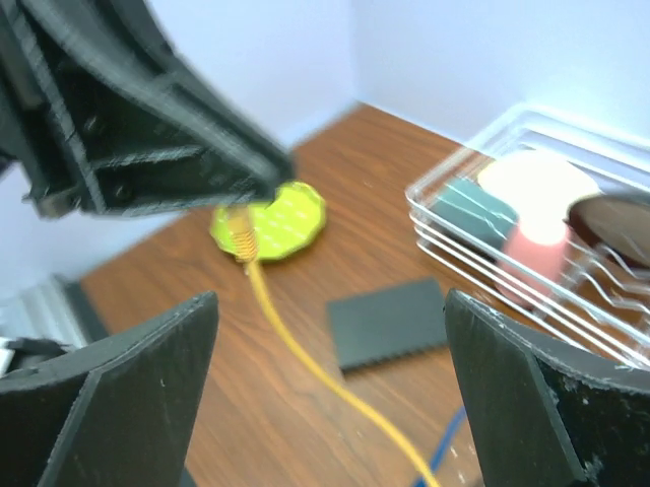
**Question:** What's the camera's distance to pixel (x=256, y=180) (inches)?
**Answer:** 6.3 inches

**Question:** What's the camera's distance to pixel (x=49, y=301) (inches)?
**Answer:** 25.8 inches

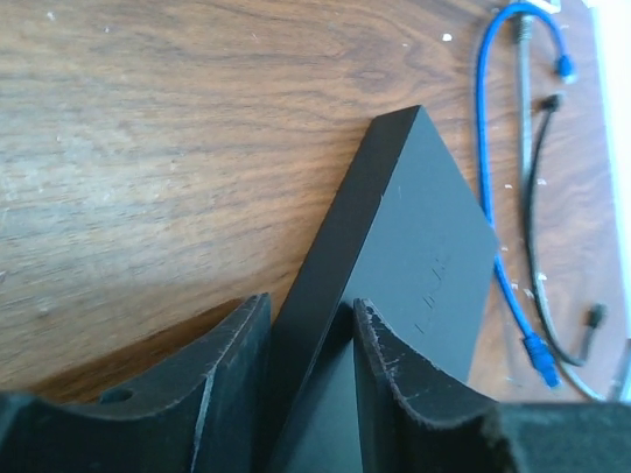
**Question:** What's the camera's distance to pixel (x=232, y=410) (inches)?
**Answer:** 3.5 inches

**Question:** What's the camera's distance to pixel (x=337, y=28) (inches)?
**Answer:** 7.6 inches

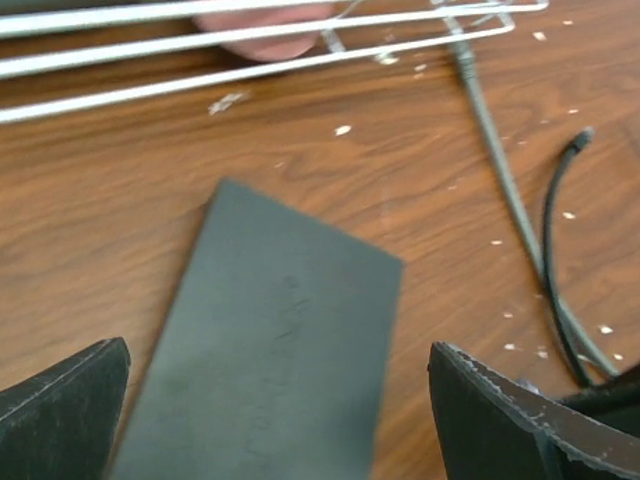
**Question:** What's the camera's distance to pixel (x=528, y=105) (inches)?
**Answer:** 16.8 inches

**Question:** What's the camera's distance to pixel (x=450, y=219) (inches)?
**Answer:** 13.3 inches

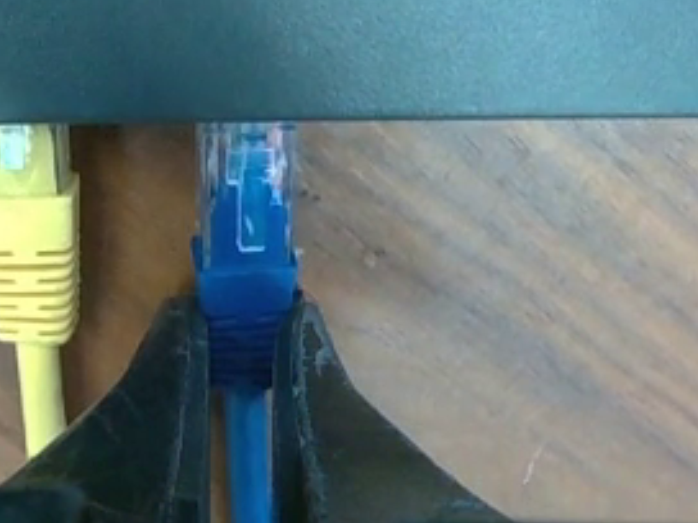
**Question:** What's the camera's distance to pixel (x=229, y=214) (inches)?
**Answer:** 5.0 inches

**Question:** What's the camera's distance to pixel (x=560, y=485) (inches)?
**Answer:** 6.8 inches

